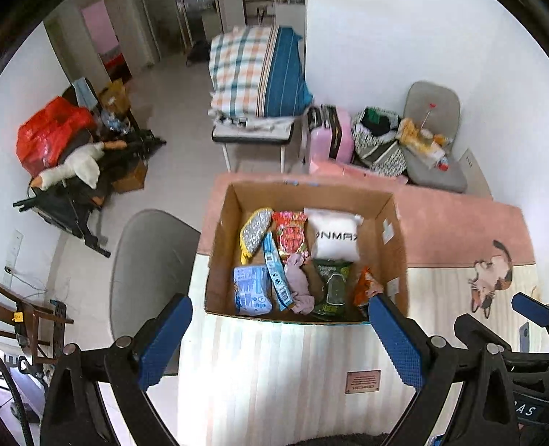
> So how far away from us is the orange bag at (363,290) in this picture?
385 millimetres
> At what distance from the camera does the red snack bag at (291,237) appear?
453 millimetres
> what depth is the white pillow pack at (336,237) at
420 millimetres
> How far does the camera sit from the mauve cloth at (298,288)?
397 millimetres
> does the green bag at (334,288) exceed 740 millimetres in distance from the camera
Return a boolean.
false
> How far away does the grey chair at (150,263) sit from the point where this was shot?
423 millimetres
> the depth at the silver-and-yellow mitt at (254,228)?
460 millimetres
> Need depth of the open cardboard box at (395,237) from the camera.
387 millimetres
